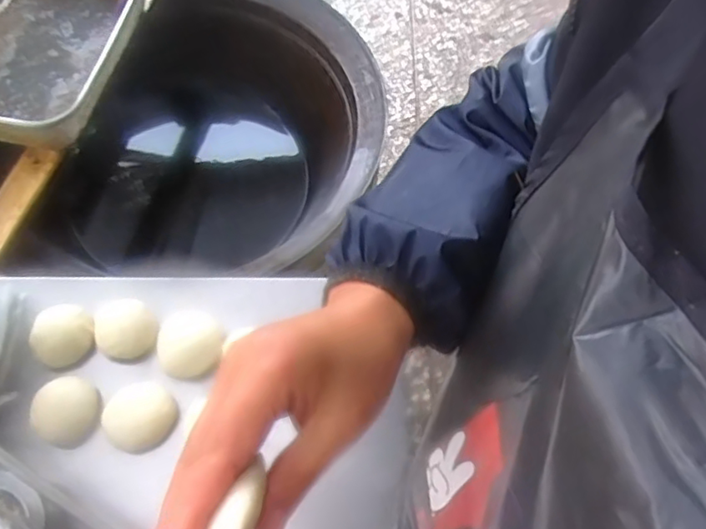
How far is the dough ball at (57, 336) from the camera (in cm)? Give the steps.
Endpoints: (61, 304), (61, 369)
Real size ≈ 5.8 cm
Size in pixels = 369 - 304 = 65 px
Focal length ≈ 600 px
Distance = focal length × real size / size in pixels = 600 × 5.8 / 65 = 53.5 cm
